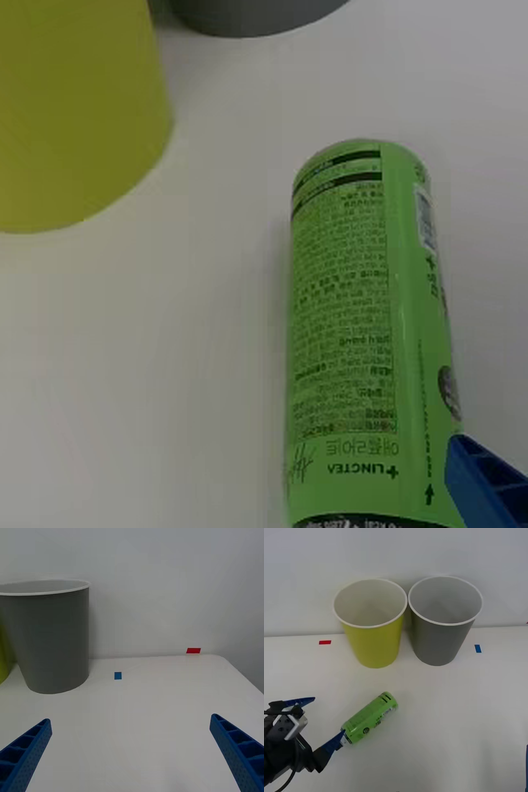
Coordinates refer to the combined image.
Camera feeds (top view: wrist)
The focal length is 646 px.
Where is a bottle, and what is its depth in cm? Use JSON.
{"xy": [371, 358], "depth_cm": 22.0}
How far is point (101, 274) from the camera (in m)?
0.355
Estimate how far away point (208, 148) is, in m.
0.395
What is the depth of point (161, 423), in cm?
28.9
